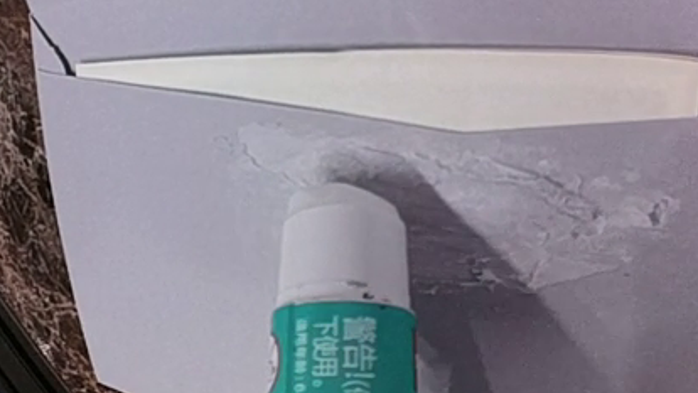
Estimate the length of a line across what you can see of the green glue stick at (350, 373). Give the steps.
Physical size ≈ 2.1 cm
Endpoints: (272, 373), (415, 373)
Apparent size = 415 − 272 = 143 px
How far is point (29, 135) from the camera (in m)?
0.144
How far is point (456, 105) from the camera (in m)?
0.093
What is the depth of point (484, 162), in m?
0.094
